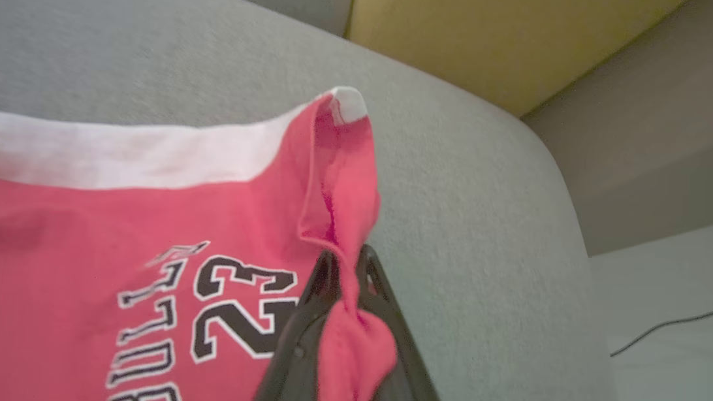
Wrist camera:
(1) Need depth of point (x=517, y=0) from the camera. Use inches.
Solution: The camera is 14.0 in from point (x=517, y=0).
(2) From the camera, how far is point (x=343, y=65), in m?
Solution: I'd say 0.295 m.
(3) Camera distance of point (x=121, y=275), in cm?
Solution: Estimated at 15.3 cm.
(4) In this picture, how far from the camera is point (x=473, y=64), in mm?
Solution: It's 427 mm away.
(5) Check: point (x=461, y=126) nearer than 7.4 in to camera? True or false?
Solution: false
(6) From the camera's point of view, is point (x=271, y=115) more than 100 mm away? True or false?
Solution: true
